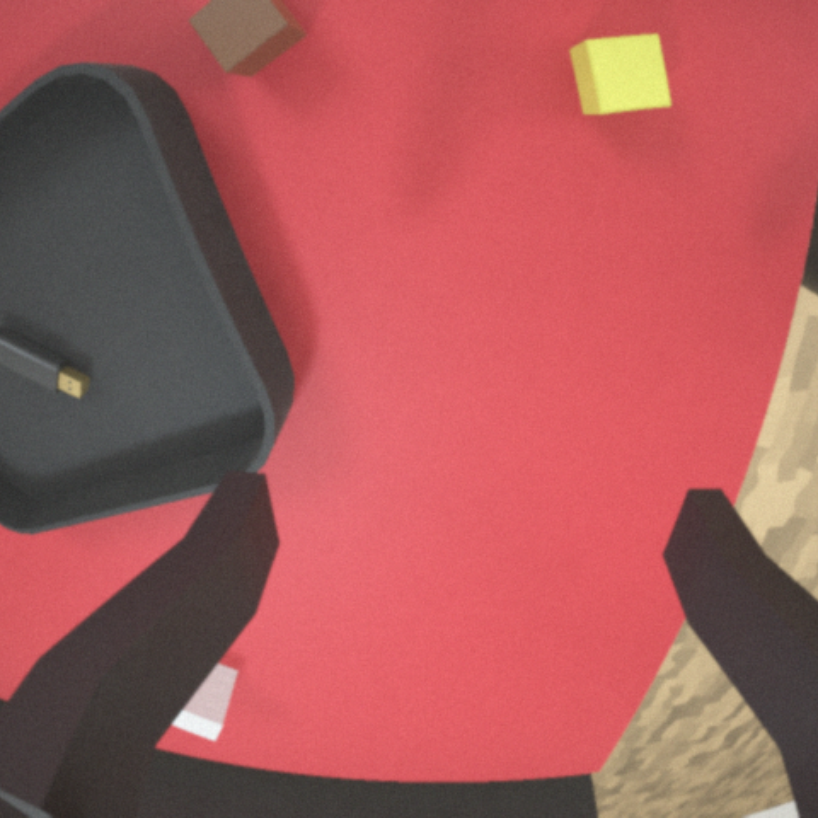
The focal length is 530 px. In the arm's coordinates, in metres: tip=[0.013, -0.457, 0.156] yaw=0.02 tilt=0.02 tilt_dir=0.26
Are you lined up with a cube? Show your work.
Cube: at (246, 33)
Where the gripper would land: (467, 368)
Offset right in the picture ≈ -0.068 m
Offset up in the picture ≈ 0.114 m
Picture right, in the arm's axes = (cos(yaw), sin(yaw)) = (cos(0.02), sin(0.02)) = (1.000, 0.020)
Picture up, in the arm's axes = (-sin(yaw), cos(yaw)) = (-0.020, 1.000)
Move = offset right × picture right + offset up × picture up = -0.068 × (1.000, 0.020) + 0.114 × (-0.020, 1.000) = (-0.070, 0.113) m
New position = tip + move = (0.013, -0.457) + (-0.070, 0.113) = (-0.057, -0.344) m
Length of the move = √((-0.070)² + 0.113²) = 0.133 m
Lined up (within 0.02 m)? 0.133 ≥ 0.02, so no
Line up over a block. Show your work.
Block: at (621, 74)
Where the gripper would land: (467, 368)
Offset right in the picture ≈ 0.036 m
Offset up in the picture ≈ 0.105 m
Picture right, in the arm's axes = (cos(yaw), sin(yaw)) = (cos(0.02), sin(0.02)) = (1.000, 0.020)
Picture up, in the arm's axes = (-sin(yaw), cos(yaw)) = (-0.020, 1.000)
Move = offset right × picture right + offset up × picture up = 0.036 × (1.000, 0.020) + 0.105 × (-0.020, 1.000) = (0.034, 0.106) m
New position = tip + move = (0.013, -0.457) + (0.034, 0.106) = (0.047, -0.351) m
Length of the move = √(0.034² + 0.106²) = 0.111 m
Lined up before the move (within 0.02 m)? 0.111 ≥ 0.02, so no
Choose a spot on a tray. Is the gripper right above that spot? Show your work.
Tray: at (96, 295)
Where the gripper would land: (467, 368)
Offset right in the picture ≈ -0.145 m
Offset up in the picture ≈ 0.030 m
Picture right, in the arm's axes = (cos(yaw), sin(yaw)) = (cos(0.02), sin(0.02)) = (1.000, 0.020)
Picture up, in the arm's axes = (-sin(yaw), cos(yaw)) = (-0.020, 1.000)
Move = offset right × picture right + offset up × picture up = -0.145 × (1.000, 0.020) + 0.030 × (-0.020, 1.000) = (-0.146, 0.027) m
New position = tip + move = (0.013, -0.457) + (-0.146, 0.027) = (-0.133, -0.430) m
Length of the move = √((-0.146)² + 0.027²) = 0.148 m
Lined up (within 0.02 m)? 0.148 ≥ 0.02, so no
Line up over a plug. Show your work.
Plug: at (36, 362)
Where the gripper would land: (467, 368)
Offset right in the picture ≈ -0.178 m
Offset up in the picture ≈ 0.007 m
Picture right, in the arm's axes = (cos(yaw), sin(yaw)) = (cos(0.02), sin(0.02)) = (1.000, 0.020)
Picture up, in the arm's axes = (-sin(yaw), cos(yaw)) = (-0.020, 1.000)
Move = offset right × picture right + offset up × picture up = -0.178 × (1.000, 0.020) + 0.007 × (-0.020, 1.000) = (-0.178, 0.003) m
New position = tip + move = (0.013, -0.457) + (-0.178, 0.003) = (-0.165, -0.454) m
Length of the move = √((-0.178)² + 0.003²) = 0.178 m
Lined up before the move (within 0.02 m)? 0.178 ≥ 0.02, so no
